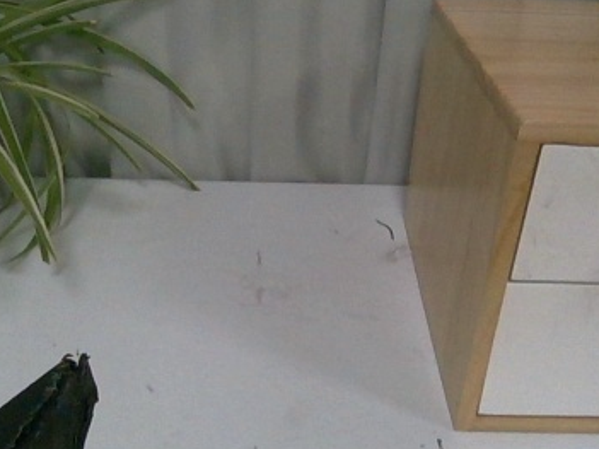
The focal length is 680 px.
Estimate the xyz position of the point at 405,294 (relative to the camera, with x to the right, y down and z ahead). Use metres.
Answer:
(0.085, 0.056, 0.551)

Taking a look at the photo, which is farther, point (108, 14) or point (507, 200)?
point (108, 14)

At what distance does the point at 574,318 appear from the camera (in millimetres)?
373

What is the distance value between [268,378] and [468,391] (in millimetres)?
135

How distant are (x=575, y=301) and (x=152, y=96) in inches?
17.14

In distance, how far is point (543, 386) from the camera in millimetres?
403

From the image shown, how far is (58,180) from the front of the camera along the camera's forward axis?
23.22 inches

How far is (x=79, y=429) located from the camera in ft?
0.32

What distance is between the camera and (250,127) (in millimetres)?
674

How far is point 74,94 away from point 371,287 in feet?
1.09

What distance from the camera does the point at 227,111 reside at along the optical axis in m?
0.67

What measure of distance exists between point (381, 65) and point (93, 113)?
0.867 feet

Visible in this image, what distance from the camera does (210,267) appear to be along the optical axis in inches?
22.56

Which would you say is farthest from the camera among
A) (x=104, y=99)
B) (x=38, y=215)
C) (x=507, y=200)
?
(x=104, y=99)

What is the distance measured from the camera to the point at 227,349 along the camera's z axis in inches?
19.26

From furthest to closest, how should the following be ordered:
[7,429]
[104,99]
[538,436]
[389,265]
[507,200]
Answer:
[104,99] → [389,265] → [538,436] → [507,200] → [7,429]

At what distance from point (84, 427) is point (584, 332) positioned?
0.34m

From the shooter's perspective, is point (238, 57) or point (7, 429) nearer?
point (7, 429)

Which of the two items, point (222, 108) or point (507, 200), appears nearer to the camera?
point (507, 200)

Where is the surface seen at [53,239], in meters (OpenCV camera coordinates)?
(-0.216, 0.013, 0.597)

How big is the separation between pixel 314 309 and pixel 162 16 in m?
0.29

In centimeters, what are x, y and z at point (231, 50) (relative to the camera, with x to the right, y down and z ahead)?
(-6.3, -16.2, 63.1)

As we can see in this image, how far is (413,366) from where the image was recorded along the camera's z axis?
47.8cm
